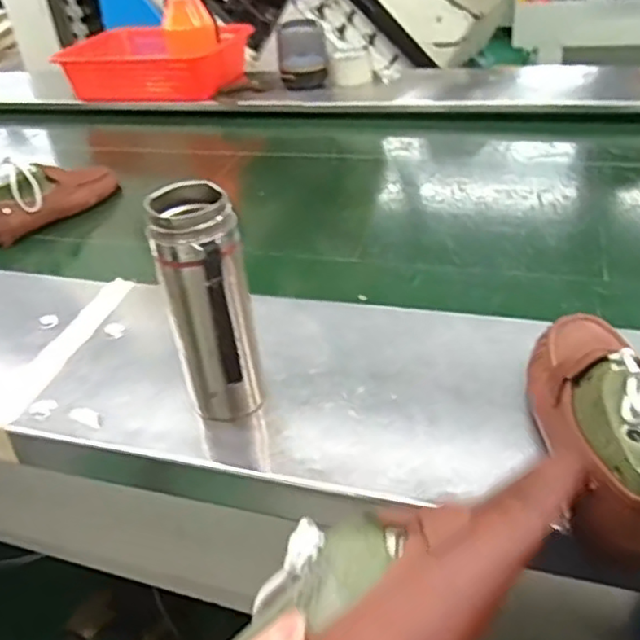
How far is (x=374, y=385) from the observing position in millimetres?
597

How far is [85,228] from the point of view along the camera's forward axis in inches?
42.91

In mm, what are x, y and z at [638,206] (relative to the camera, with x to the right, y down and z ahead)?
(448, -160, 909)

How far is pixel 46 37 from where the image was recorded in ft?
7.176

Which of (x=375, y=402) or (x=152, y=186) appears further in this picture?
(x=152, y=186)

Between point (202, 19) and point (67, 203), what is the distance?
0.597m

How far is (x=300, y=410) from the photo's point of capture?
0.585 meters

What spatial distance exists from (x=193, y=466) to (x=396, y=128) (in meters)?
1.021

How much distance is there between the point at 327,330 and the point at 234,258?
0.580 ft

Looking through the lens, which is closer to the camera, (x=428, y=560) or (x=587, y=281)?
(x=428, y=560)

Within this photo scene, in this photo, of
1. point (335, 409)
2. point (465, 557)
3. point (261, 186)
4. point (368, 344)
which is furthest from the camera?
point (261, 186)

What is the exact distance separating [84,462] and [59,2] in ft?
6.597

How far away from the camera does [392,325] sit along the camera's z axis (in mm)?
667

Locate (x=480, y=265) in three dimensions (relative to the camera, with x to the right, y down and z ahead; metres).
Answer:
(0.205, -0.071, 0.830)

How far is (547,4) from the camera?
6.889ft

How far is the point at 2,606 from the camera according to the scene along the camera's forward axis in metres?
1.206

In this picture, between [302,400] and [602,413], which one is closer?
[602,413]

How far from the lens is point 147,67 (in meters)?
1.506

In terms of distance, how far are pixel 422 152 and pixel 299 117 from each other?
15.24 inches

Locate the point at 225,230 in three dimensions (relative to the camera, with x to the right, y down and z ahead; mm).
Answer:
(-74, -71, 509)

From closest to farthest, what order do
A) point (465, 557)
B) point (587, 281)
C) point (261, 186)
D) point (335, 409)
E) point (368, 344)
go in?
point (465, 557)
point (335, 409)
point (368, 344)
point (587, 281)
point (261, 186)

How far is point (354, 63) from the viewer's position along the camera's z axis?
143.3 cm

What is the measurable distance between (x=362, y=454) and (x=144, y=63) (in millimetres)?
1277
